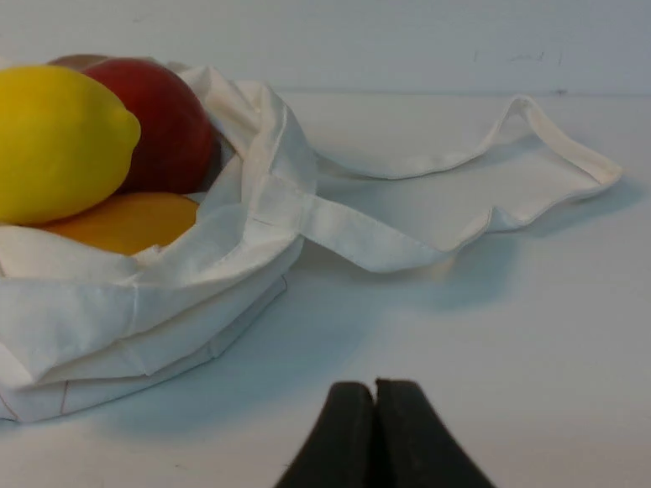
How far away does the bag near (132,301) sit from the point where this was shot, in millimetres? 232 mm.
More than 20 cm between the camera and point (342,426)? No.
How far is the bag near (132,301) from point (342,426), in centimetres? About 14.5 cm, straight-line.
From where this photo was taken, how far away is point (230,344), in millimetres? Estimated at 334 mm.
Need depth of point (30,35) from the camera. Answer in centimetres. Estimated at 56.3 cm.
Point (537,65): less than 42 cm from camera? No.
